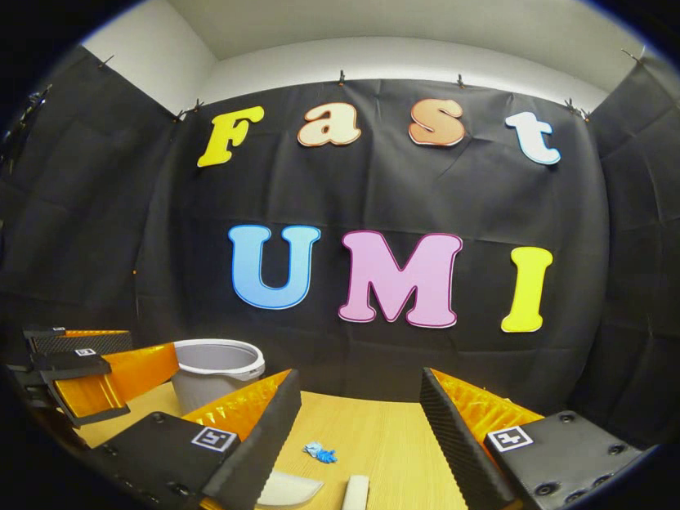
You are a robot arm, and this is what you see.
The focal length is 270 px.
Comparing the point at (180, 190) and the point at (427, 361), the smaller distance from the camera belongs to the point at (427, 361).
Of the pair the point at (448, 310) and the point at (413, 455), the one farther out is the point at (448, 310).
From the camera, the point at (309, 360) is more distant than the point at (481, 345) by 12 cm.
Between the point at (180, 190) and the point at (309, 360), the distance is 95 cm.
